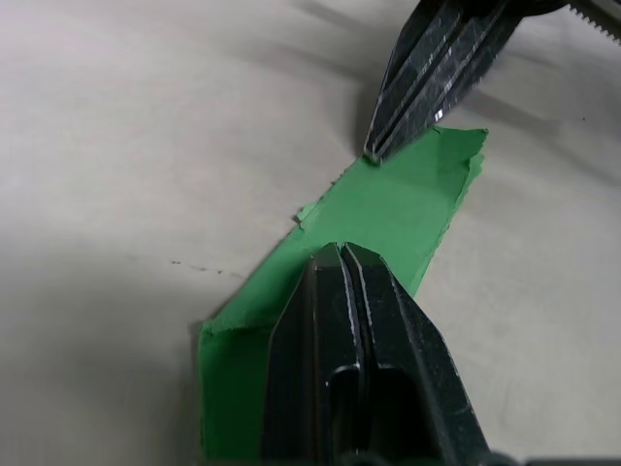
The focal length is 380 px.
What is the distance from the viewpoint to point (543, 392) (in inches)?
3.72

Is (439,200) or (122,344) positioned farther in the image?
(439,200)

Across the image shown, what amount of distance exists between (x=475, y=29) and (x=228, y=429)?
131 millimetres

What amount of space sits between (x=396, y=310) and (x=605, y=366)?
75mm

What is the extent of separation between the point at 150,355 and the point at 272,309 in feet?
0.10

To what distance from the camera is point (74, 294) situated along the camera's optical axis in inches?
3.52

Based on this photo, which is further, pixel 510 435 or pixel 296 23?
pixel 296 23

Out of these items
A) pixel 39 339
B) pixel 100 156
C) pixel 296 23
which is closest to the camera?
pixel 39 339

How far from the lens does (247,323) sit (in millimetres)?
84

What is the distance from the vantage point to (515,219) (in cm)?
12.7

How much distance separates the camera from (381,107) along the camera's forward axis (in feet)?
0.40

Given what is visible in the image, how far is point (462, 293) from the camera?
4.27 inches

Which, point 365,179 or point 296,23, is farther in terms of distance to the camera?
point 296,23

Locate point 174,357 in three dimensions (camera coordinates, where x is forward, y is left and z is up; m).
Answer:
(0.086, 0.031, -0.028)

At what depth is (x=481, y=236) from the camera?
0.12m

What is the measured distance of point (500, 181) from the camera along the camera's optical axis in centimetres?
13.5

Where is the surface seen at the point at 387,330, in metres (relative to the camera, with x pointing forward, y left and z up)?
(0.064, -0.013, -0.016)

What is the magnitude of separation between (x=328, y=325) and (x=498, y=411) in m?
0.06

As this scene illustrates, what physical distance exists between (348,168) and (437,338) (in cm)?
7.3

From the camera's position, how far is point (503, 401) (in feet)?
0.30

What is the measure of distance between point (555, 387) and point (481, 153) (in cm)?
7.9

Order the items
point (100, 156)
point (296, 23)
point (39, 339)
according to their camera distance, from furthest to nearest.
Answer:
point (296, 23) → point (100, 156) → point (39, 339)

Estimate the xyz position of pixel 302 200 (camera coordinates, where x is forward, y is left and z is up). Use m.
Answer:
(0.117, 0.003, 0.010)
